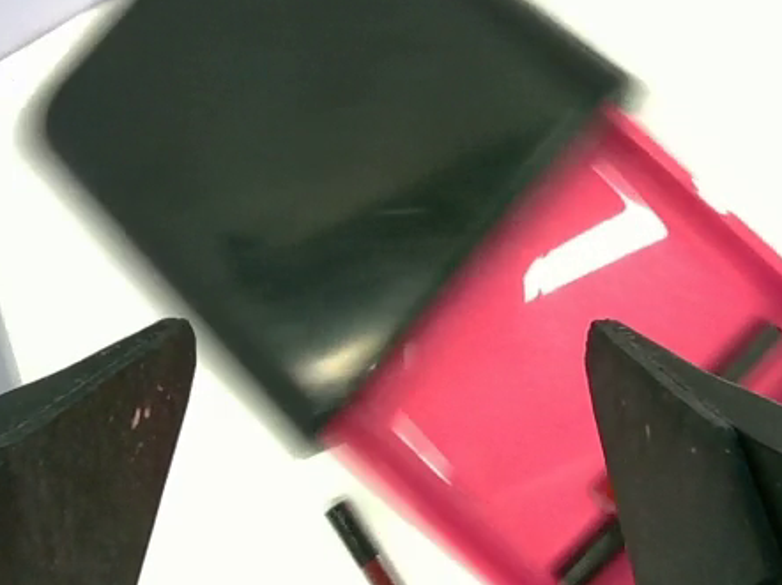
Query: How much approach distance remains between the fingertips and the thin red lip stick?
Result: 6.4 cm forward.
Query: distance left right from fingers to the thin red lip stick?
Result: 3.7 cm left, roughly.
